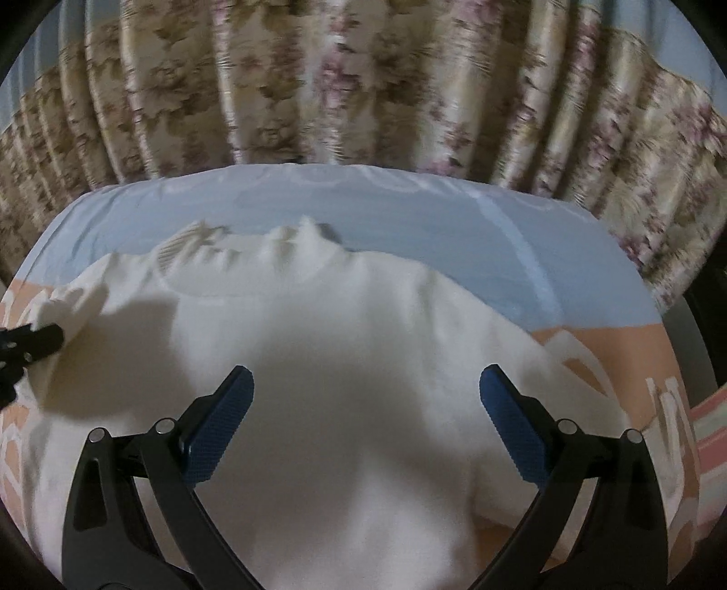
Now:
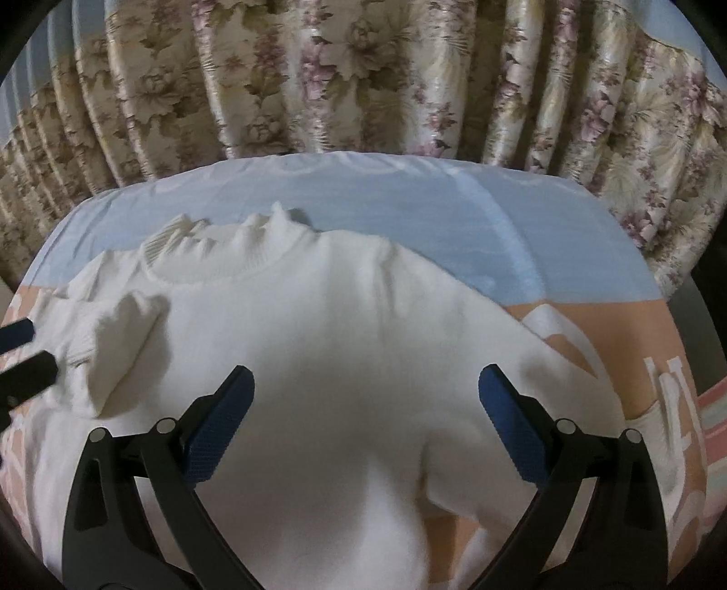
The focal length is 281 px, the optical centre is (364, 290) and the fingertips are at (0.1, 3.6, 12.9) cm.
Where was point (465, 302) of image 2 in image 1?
[497, 328]
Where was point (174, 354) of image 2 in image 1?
[191, 369]
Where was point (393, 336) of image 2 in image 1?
[434, 362]
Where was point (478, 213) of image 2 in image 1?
[501, 239]
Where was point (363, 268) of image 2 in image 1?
[403, 294]
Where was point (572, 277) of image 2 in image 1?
[585, 303]
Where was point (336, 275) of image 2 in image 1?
[375, 299]
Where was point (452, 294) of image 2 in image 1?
[485, 321]
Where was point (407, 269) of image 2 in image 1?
[445, 295]
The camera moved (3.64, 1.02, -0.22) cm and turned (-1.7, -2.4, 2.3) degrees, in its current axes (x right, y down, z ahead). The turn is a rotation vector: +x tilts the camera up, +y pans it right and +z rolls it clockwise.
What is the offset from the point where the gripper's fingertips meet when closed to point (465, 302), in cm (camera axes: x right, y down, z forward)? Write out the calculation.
Match in image 1: (497, 328)
Lens distortion: too large to triangulate
Depth ≈ 18.8 cm
Right of the camera ≈ 7.1 cm
Down from the camera ≈ 0.8 cm
From the fingertips = (right, down, depth) − fingertips = (7.1, 0.8, 18.8) − (0.1, 3.6, 12.9) = (7.0, -2.8, 5.9) cm
Between the fingers? no
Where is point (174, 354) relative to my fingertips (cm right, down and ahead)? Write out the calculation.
Match in image 1: (191, 369)
Lens distortion: too large to triangulate
Depth ≈ 16.4 cm
Right of the camera ≈ -13.6 cm
Down from the camera ≈ 4.6 cm
From the fingertips = (right, down, depth) − fingertips = (-13.6, 4.6, 16.4) − (0.1, 3.6, 12.9) = (-13.7, 1.0, 3.5) cm
Between the fingers? no
